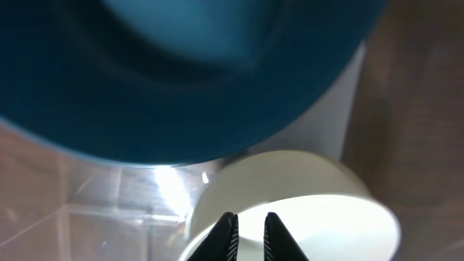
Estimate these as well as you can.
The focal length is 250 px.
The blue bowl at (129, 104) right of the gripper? No
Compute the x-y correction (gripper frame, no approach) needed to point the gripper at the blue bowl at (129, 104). To center the blue bowl at (129, 104) on the tool axis, the gripper moves 5.9 centimetres to the left and 3.5 centimetres up.
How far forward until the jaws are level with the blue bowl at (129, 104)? The fingertips would draw even with the blue bowl at (129, 104) after a forward move of 5.0 centimetres.
